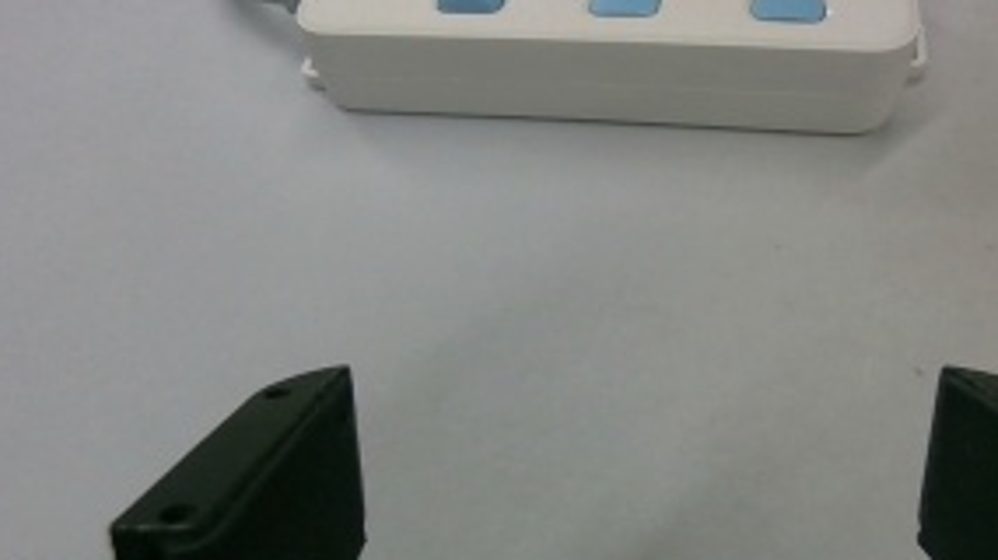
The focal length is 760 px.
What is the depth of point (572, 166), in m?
0.21
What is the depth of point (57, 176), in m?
0.23
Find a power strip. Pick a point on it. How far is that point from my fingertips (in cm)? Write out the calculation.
Where the fingertips would meet: at (649, 408), depth ≈ 11.4 cm
Power strip: at (614, 43), depth ≈ 19.5 cm
Ahead = object depth - fingertip depth = 19.5 - 11.4 = 8.1 cm
Right of the fingertips ≈ -0.2 cm
Down from the fingertips ≈ -8.8 cm
Total distance = √(ahead² + right² + down²) = √(8.1² + (-0.2)² + (-8.8)²) = 12.0 cm
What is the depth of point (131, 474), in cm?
17.4
